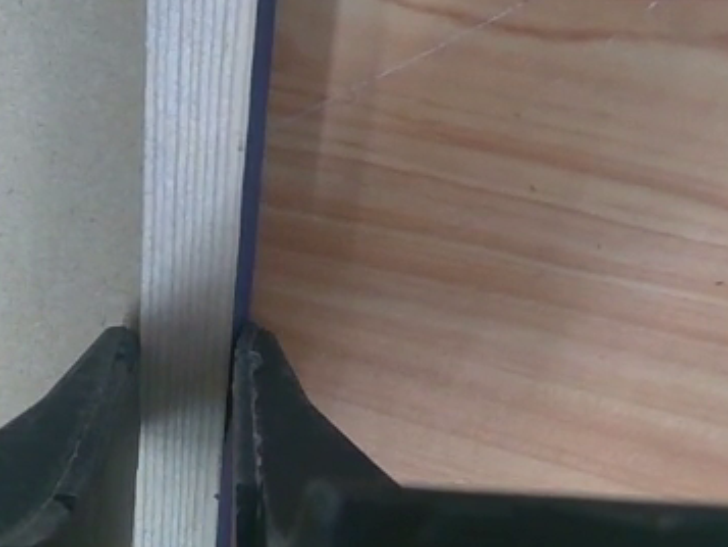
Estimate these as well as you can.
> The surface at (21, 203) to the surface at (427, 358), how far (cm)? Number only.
7.4
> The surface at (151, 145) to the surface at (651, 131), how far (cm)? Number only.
7.4
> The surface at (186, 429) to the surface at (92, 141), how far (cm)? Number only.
5.3
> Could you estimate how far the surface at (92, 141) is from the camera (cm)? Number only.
13.6
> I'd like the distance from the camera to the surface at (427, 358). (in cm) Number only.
15.4
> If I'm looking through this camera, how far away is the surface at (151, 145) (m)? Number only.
0.133
